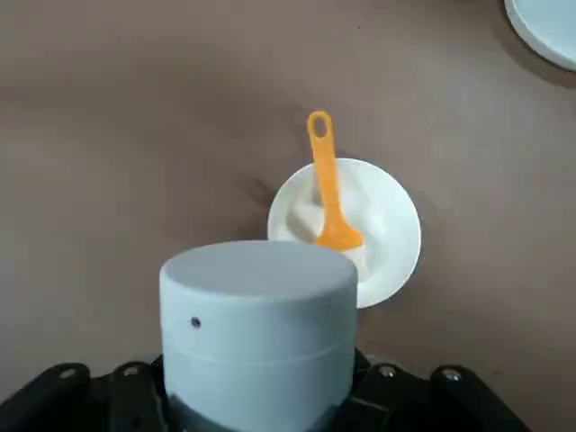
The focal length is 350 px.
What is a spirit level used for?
It is used to check whether a surface is level or upright.

Estimate the true distance between the plate at (x=544, y=26) and the point at (x=256, y=333). Use a full sentence.
In the real scene, the plate at (x=544, y=26) and the point at (x=256, y=333) are separated by 48.3 centimetres, point to point.

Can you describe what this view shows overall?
A pale cylinder with a small dark hole in its side stands in front, with black gripper parts on either side of it. Behind it, a white round dish holds an orange-handled utensil on a plain brownish surface. Part of another white item shows at the top right corner.

How distant is point (x=468, y=180) from point (x=238, y=337)? Use a full sentence.
The 3D distance between point (x=238, y=337) and point (x=468, y=180) comes to 32.4 centimetres.

Point (x=468, y=180) — depth? Use a full sentence.
Point (x=468, y=180) is at a depth of 33.7 centimetres.

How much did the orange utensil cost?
Can't tell from the photo

I want to know how far the point at (x=256, y=333) is from the camera. Use a full sentence.
The scene depth at the point at (x=256, y=333) is 7.9 centimetres.

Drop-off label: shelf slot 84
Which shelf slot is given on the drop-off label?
The label gives shelf slot 84.

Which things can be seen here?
Pale cylinder, white dish, orange utensil, black gripper parts, partly visible white item

